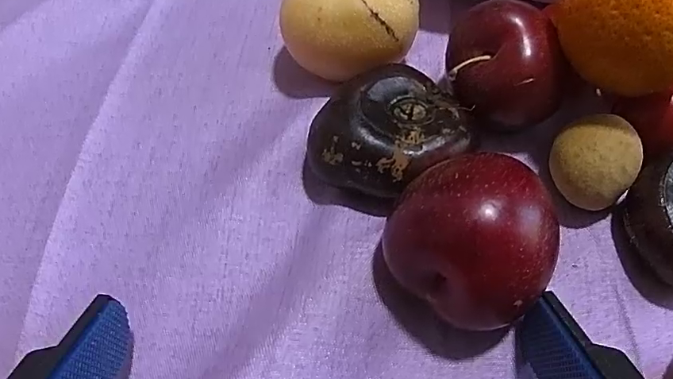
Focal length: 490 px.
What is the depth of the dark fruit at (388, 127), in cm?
14.1
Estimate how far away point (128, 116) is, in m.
0.17
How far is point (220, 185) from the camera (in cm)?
14.5
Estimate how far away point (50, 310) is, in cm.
12.1
